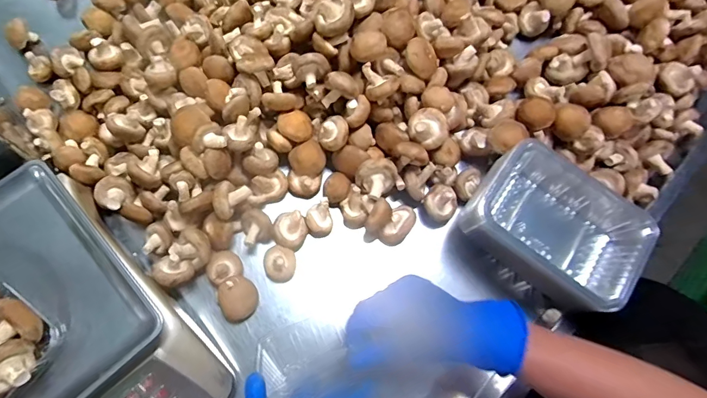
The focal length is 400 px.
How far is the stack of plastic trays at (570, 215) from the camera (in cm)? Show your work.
Edges: (480, 183), (636, 286)
True size: about 22.0 cm
Size in the image = sqrt((636 - 480)^2 + (286 - 183)^2) = 187 px
Depth = focal length * true size / size in the image = 400 * 22.0 / 187 = 47.1 cm
